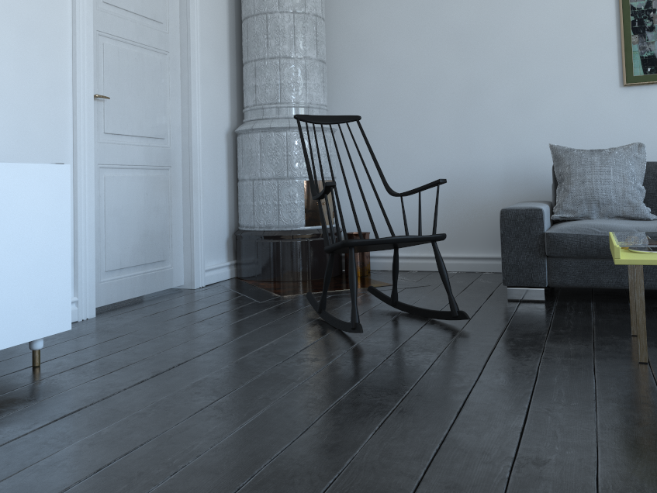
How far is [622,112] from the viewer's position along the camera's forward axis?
436 cm

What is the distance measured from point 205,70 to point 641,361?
322cm

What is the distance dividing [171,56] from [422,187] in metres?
1.95

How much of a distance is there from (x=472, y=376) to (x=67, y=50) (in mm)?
2432

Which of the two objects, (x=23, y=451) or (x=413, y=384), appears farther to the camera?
(x=413, y=384)

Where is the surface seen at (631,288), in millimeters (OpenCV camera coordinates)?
(1192, 163, 2744)

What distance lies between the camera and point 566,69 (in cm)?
445

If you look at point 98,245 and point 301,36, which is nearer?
point 98,245

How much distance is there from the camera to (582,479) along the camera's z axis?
4.92ft

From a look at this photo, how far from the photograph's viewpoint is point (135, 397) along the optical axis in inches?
85.0

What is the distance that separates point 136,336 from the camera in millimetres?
3014

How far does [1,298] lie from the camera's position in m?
2.28

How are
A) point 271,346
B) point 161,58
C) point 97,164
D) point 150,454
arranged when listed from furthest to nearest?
point 161,58 → point 97,164 → point 271,346 → point 150,454

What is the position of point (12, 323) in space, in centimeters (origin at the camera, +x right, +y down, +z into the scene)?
(-105, 25, 233)

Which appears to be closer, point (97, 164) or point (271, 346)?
point (271, 346)

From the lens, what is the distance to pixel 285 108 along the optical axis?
455 centimetres

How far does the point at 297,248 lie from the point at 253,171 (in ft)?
1.97

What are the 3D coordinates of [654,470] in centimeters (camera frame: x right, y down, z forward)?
(69, 47, 153)

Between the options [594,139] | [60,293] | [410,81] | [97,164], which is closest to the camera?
[60,293]

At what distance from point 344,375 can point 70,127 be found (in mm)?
1927

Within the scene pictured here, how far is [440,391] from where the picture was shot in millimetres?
2116

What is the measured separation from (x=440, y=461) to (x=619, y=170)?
9.06 ft

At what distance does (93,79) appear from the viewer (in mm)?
3403
